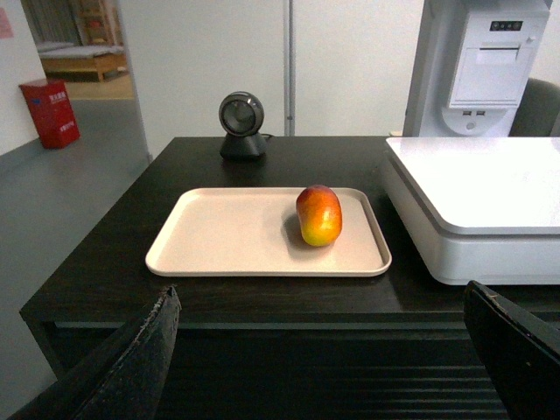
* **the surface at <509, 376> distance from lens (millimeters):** 83
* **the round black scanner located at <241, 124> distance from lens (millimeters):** 727
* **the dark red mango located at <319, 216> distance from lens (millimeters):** 449
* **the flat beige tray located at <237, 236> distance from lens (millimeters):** 495
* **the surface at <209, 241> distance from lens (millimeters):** 488
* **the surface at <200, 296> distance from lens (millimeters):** 398
